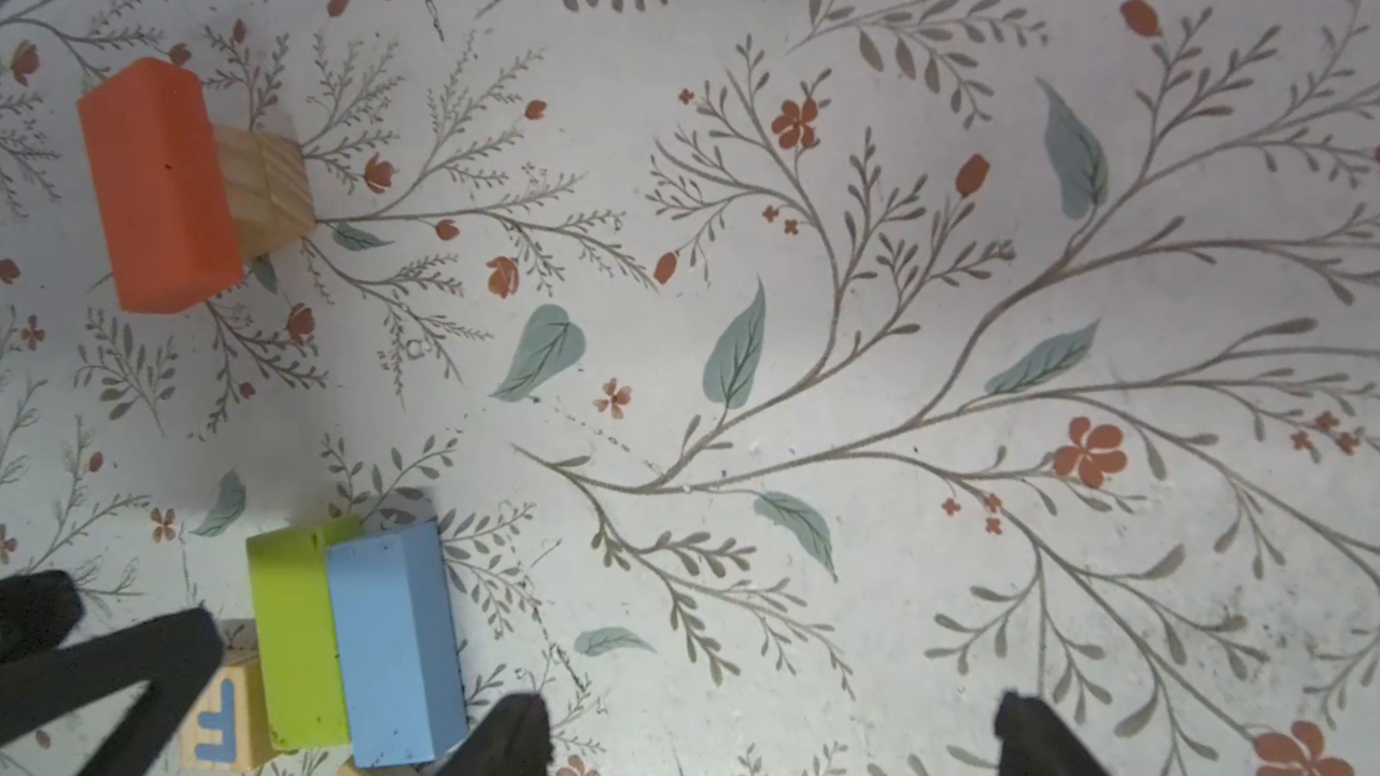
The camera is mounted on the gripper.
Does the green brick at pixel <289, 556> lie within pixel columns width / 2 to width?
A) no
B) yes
A) no
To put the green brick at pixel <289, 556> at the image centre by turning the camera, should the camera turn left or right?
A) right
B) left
B) left
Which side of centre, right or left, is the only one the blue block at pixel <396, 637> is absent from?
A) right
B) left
A) right
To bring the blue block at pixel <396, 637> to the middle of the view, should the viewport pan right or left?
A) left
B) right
A) left
